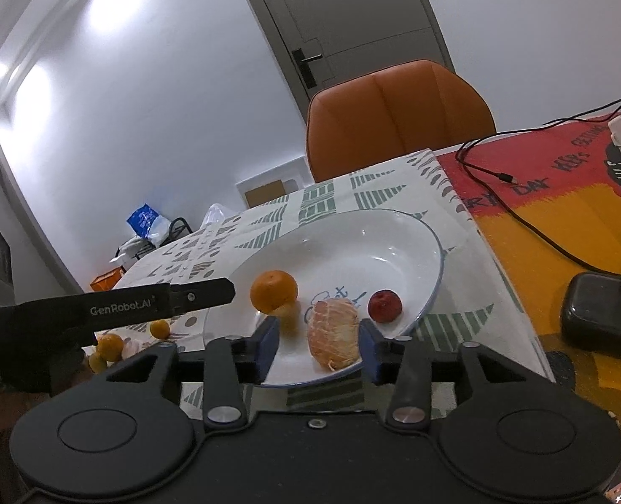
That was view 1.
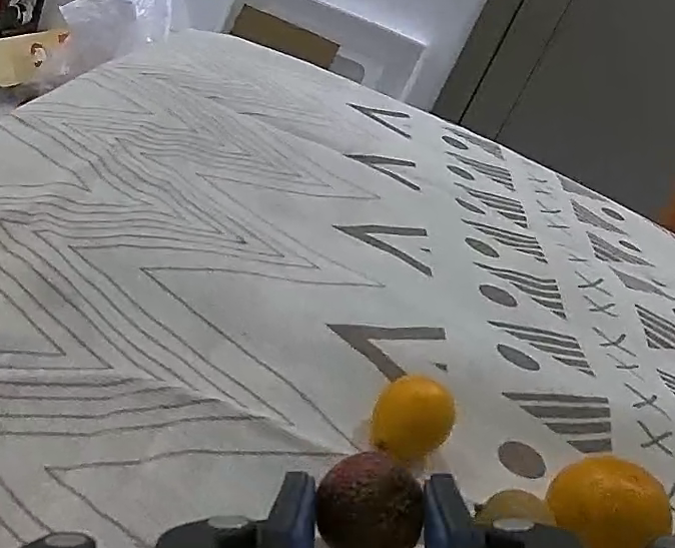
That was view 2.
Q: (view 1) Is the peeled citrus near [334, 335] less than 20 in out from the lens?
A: yes
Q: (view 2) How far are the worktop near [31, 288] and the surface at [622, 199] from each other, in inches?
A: 68.1 in
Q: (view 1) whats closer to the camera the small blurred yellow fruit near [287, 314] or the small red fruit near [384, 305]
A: the small red fruit
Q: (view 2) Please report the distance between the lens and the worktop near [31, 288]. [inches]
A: 8.2 in
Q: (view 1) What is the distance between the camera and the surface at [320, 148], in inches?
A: 27.7 in
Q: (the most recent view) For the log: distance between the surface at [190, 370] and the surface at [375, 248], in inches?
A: 4.9 in
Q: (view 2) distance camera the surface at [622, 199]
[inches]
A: 68.3 in
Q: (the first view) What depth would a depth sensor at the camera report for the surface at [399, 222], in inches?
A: 10.7 in
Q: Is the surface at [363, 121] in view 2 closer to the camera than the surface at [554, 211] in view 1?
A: no
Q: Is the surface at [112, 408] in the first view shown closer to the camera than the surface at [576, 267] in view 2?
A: yes
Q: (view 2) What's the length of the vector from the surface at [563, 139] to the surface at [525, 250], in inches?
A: 56.0 in
